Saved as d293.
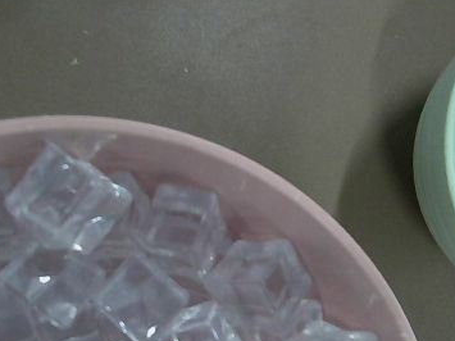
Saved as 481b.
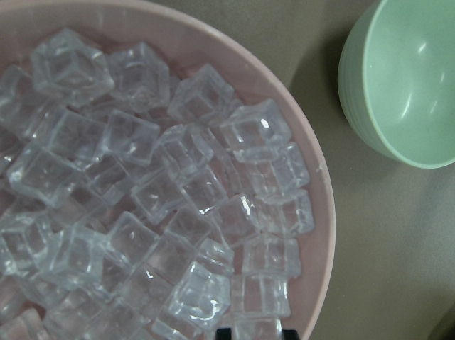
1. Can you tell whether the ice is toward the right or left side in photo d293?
left
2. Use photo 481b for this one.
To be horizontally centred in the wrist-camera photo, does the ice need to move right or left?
right
